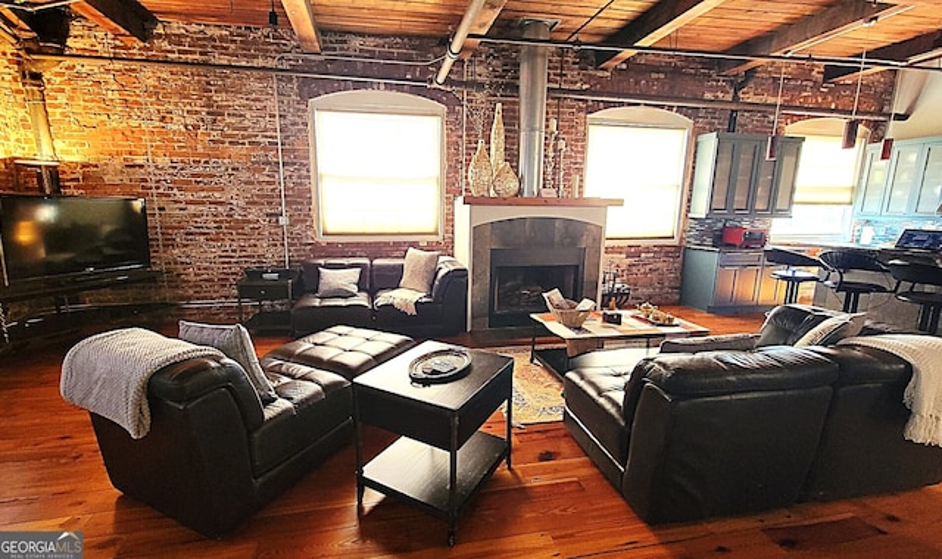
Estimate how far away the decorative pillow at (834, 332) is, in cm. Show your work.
Edges: (795, 343), (867, 319)
Real span: about 37.6 cm
Span in the image = sqrt((867 - 795)^2 + (343 - 319)^2) = 76 px
Focal length: about 440 px
Depth = focal length * real span / span in the image = 440 * 37.6 / 76 = 217.7 cm
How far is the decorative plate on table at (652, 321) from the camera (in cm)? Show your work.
Edges: (631, 317), (677, 319)
Real span: about 35.8 cm
Span in the image = sqrt((677 - 631)^2 + (319 - 317)^2) = 46 px
Depth = focal length * real span / span in the image = 440 * 35.8 / 46 = 342.4 cm
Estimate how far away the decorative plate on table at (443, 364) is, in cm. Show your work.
Edges: (408, 371), (471, 362)
Real span: about 30.2 cm
Span in the image = sqrt((471 - 408)^2 + (371 - 362)^2) = 64 px
Depth = focal length * real span / span in the image = 440 * 30.2 / 64 = 207.6 cm
